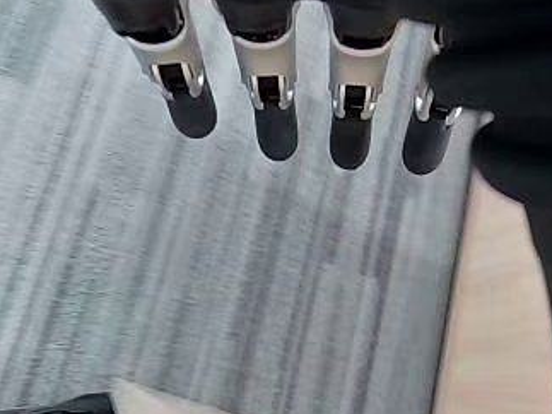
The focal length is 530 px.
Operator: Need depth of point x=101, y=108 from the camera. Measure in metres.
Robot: 0.658
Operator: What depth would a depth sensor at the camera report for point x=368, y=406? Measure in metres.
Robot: 0.652
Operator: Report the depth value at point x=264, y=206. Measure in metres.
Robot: 0.683
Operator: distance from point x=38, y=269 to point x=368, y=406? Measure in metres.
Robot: 0.419
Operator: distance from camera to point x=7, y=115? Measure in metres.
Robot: 0.627
